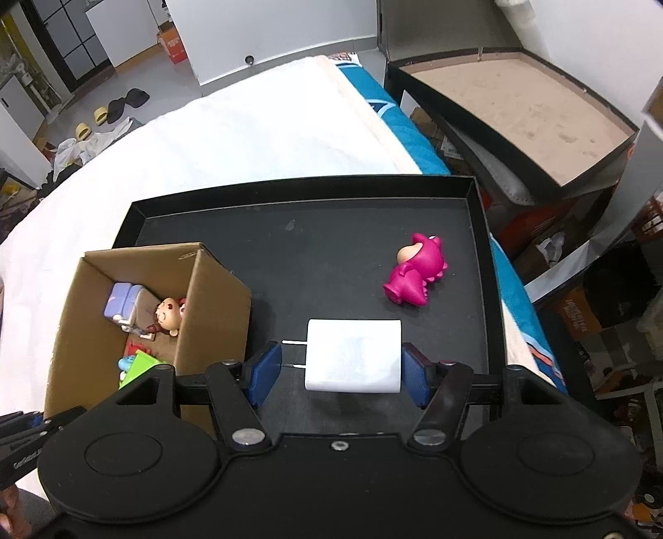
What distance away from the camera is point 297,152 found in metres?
0.367

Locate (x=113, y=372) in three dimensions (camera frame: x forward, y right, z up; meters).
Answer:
(0.248, -0.240, -0.104)

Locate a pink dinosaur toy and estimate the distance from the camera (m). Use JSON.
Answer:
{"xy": [412, 273], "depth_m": 0.254}

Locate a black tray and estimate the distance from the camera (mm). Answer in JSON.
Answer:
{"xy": [314, 257], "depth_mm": 305}

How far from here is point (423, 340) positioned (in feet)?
0.855

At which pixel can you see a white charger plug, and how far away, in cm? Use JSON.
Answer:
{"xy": [354, 360], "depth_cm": 12.9}

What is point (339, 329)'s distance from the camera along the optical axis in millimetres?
136

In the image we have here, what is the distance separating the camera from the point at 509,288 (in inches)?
10.86

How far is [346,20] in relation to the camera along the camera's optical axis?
1145mm

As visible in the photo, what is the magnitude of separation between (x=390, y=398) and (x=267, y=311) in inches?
5.44

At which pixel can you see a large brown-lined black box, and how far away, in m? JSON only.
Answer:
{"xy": [522, 108], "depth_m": 0.413}

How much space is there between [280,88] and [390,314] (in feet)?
1.326

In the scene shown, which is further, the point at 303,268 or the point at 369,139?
the point at 369,139

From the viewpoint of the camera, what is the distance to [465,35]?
1.624ft

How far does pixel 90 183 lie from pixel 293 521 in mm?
629

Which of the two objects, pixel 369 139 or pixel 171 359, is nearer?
pixel 171 359

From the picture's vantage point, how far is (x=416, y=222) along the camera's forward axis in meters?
0.309

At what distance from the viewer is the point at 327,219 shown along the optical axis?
0.321 m

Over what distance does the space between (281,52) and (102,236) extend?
4.409 ft

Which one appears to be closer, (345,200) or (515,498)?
(515,498)

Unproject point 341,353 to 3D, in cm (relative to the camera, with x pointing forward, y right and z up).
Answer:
(13.1, 0.0, -3.5)
